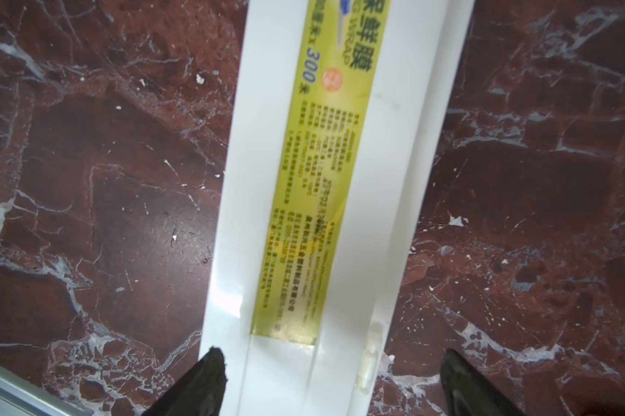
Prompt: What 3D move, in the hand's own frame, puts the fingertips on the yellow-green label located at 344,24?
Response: 0.004 m right, 0.108 m up, 0.054 m forward.

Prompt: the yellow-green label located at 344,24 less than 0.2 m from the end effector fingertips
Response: Yes.

